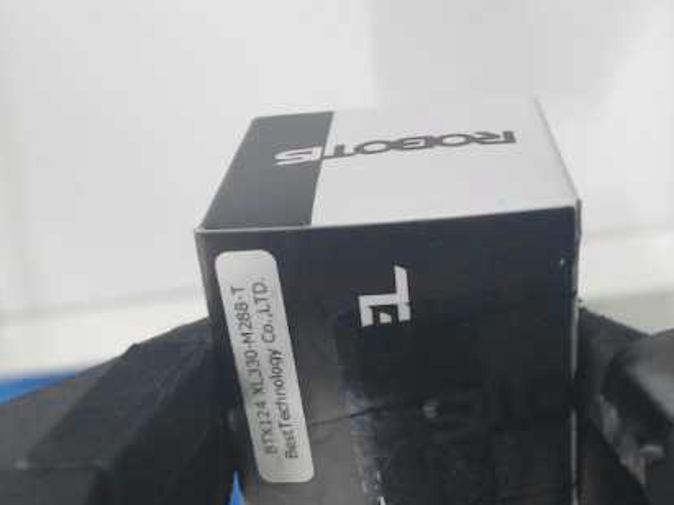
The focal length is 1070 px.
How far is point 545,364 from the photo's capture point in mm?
135

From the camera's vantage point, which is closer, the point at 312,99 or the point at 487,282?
the point at 487,282

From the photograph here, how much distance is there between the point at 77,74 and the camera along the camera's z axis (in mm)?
249

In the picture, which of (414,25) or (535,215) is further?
(414,25)

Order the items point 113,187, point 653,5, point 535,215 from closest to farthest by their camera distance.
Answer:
point 535,215, point 653,5, point 113,187

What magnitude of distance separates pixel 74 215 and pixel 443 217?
6.12 inches

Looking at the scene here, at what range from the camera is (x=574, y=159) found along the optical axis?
0.248 meters

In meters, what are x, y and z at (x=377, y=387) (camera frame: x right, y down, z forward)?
(0.005, 0.018, 0.139)

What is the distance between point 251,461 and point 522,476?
0.037 meters

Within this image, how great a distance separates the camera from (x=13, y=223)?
265mm

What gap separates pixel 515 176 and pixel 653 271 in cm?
13.3

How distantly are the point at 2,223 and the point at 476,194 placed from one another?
0.166m

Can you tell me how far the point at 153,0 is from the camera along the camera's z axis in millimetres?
240

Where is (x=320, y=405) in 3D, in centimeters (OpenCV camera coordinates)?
(-0.2, 2.0, 14.0)

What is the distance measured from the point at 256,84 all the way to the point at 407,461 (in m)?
0.125

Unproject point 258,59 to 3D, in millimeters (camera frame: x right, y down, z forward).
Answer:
(-18, -43, 243)

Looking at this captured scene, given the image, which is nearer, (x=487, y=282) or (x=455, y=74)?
(x=487, y=282)

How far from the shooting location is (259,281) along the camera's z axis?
133 millimetres

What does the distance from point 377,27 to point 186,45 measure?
0.043 metres

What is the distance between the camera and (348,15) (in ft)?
0.779

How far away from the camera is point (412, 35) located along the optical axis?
0.782 ft

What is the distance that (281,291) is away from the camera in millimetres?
133

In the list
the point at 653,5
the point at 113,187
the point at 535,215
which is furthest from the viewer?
the point at 113,187
